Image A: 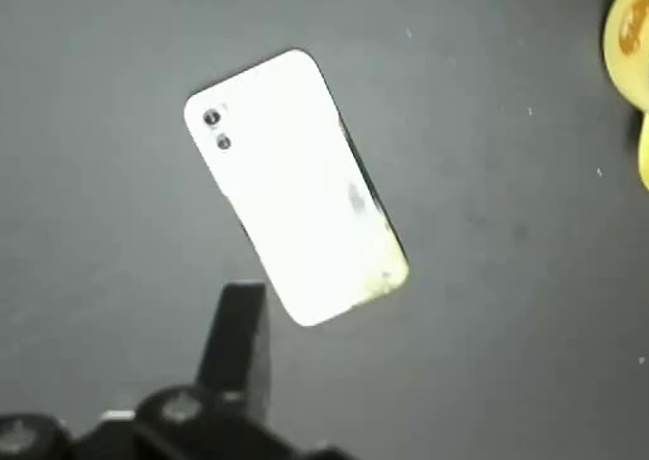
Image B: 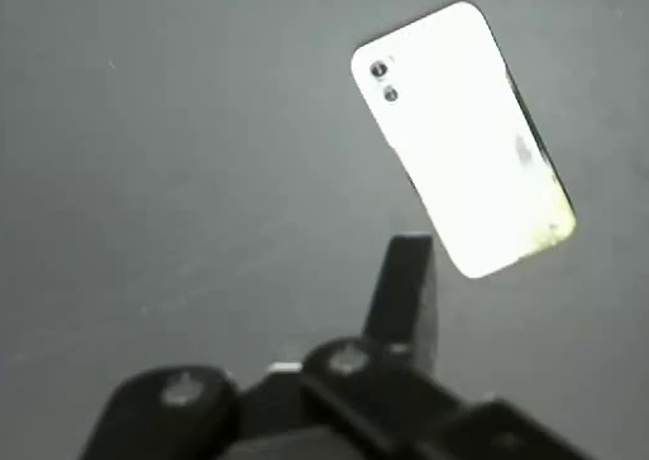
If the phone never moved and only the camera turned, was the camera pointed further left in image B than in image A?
Yes
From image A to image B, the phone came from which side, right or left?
Left
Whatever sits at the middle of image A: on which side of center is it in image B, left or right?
Right
